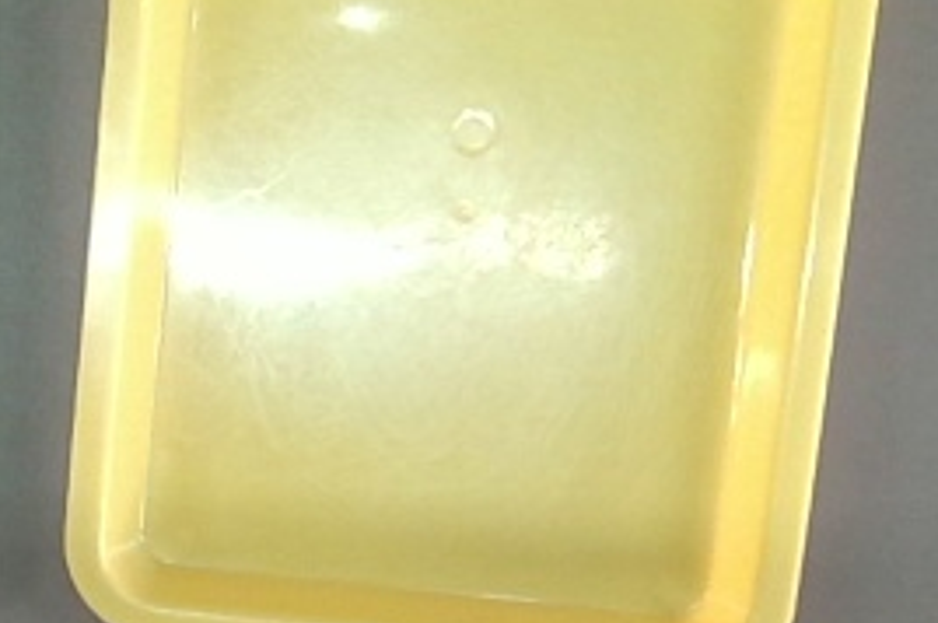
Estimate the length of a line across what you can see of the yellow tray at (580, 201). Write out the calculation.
Physical span ≈ 26.3 cm
Endpoints: (98, 154), (843, 228)
Apparent span = √((843 - 98)² + (228 - 154)²) = 749 px
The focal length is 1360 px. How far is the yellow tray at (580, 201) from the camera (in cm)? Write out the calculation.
Depth = focal length × physical span / apparent span = 1360 × 26.3 / 749 = 47.8 cm
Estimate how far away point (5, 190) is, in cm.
50.3
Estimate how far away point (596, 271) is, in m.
0.502
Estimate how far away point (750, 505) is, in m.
0.498
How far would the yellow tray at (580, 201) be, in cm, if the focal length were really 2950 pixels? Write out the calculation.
Depth = focal length × physical span / apparent span = 2950 × 26.3 / 749 = 103.6 cm
